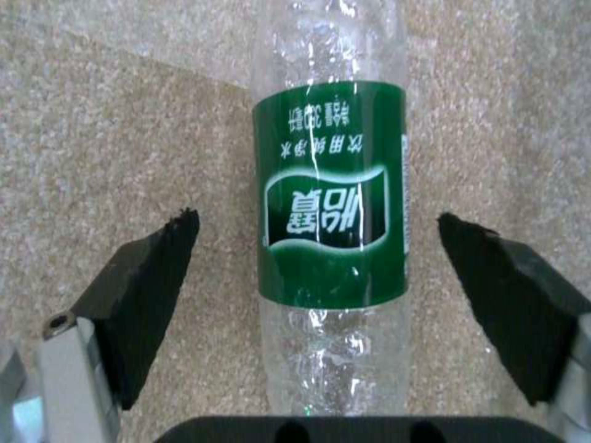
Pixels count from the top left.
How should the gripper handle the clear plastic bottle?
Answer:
Grip it gently around its sides.
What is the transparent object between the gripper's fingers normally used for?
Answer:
It is normally used for holding drinking water.
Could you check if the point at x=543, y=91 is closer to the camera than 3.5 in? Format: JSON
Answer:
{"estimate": false}
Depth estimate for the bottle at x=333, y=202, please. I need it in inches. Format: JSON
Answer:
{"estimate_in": 3.8}
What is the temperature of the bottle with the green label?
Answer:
The temperature of the bottle cannot be determined from the photo.
